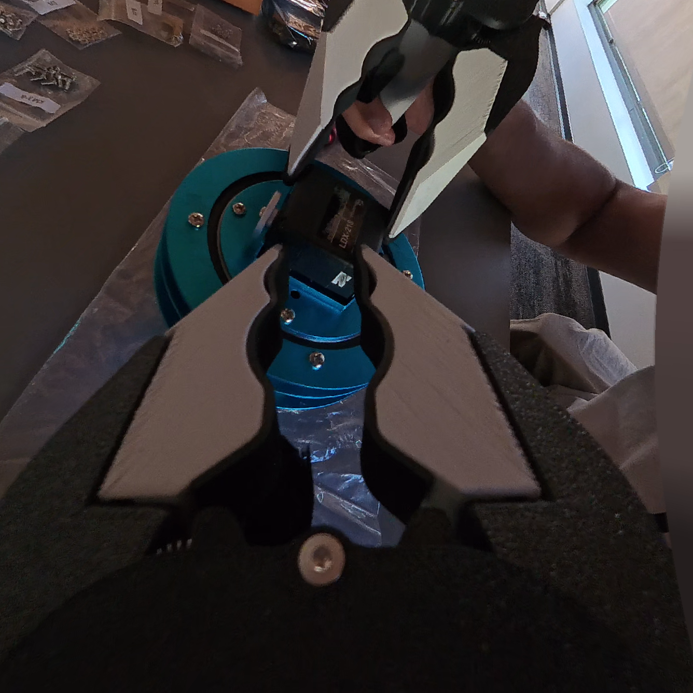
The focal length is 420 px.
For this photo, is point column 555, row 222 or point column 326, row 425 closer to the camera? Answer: point column 326, row 425
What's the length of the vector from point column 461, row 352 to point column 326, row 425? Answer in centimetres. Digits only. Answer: 15.2
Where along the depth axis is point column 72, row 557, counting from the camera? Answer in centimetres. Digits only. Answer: 5.8
